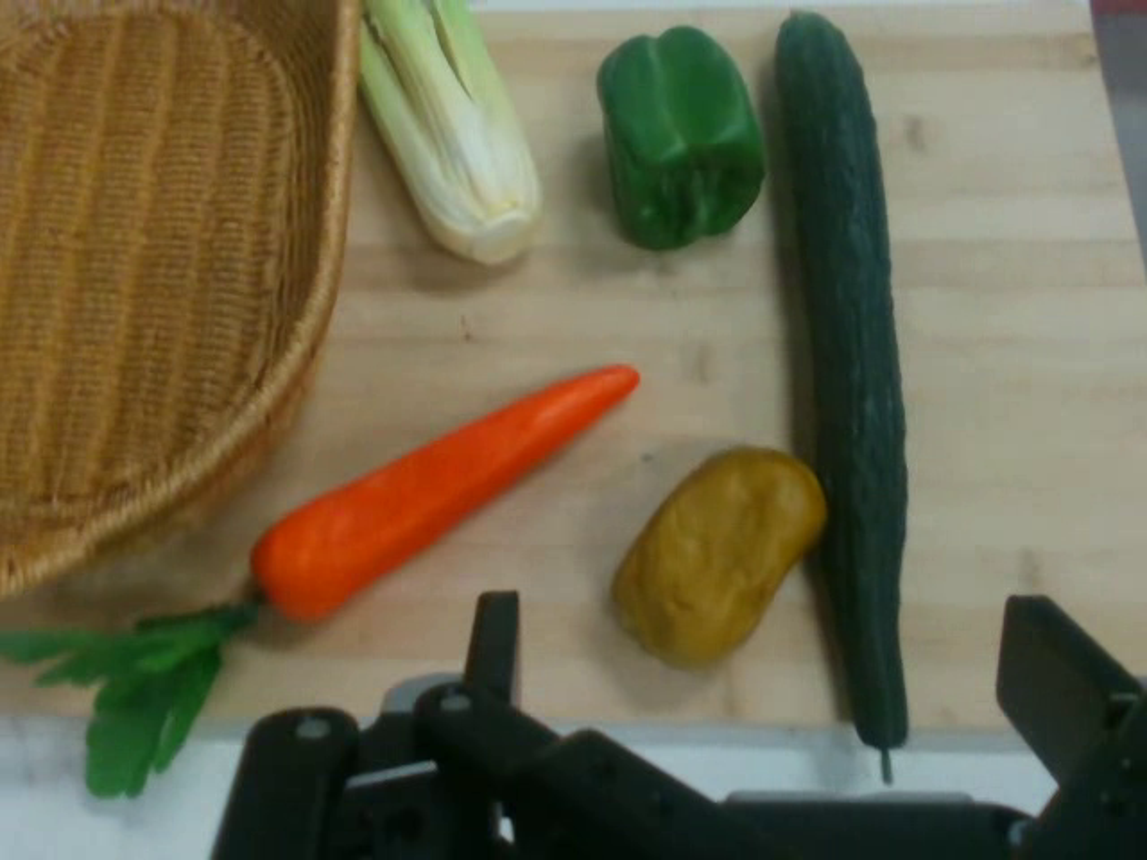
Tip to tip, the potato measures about 8.9 cm.
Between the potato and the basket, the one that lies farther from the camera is the basket.
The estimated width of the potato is 5.0 cm.
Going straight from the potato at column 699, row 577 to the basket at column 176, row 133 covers 33.8 cm.
